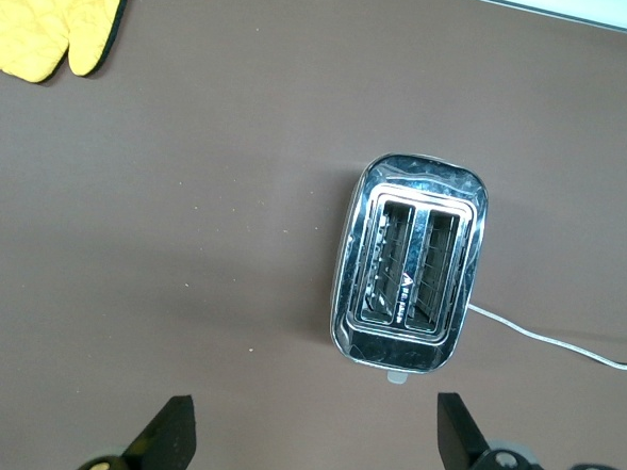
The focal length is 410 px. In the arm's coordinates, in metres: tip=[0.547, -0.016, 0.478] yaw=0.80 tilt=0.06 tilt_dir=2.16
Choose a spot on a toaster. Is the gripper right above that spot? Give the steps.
Toaster: at (411, 264)
Going straight down, the gripper lands at: (329, 270)
Gap right in the image ≈ 0.094 m
Gap up in the image ≈ 0.025 m
Image right, in the arm's axes = (cos(yaw), sin(yaw)) = (cos(0.80), sin(0.80)) = (0.697, 0.717)
Image up, in the arm's axes = (-sin(yaw), cos(yaw)) = (-0.717, 0.697)
Move = gap right × image right + gap up × image up = 0.094 × (0.697, 0.717) + 0.025 × (-0.717, 0.697) = (0.048, 0.085) m
Target = tip + move = (0.547, -0.016) + (0.048, 0.085) = (0.595, 0.069) m
Distance to move = √(0.048² + 0.085²) = 0.098 m
Lined up (within 0.02 m)? 0.098 ≥ 0.02, so no
